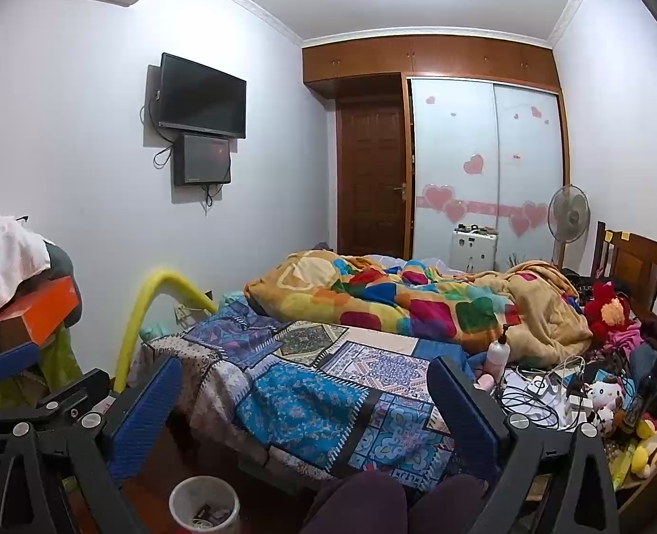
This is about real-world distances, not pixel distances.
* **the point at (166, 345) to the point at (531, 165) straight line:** 2.825 m.
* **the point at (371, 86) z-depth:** 2.597 m.
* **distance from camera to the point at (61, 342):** 0.519 m.
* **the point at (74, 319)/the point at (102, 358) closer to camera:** The point at (74, 319).
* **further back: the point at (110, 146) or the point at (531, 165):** The point at (531, 165).
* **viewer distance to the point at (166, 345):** 0.703 m.
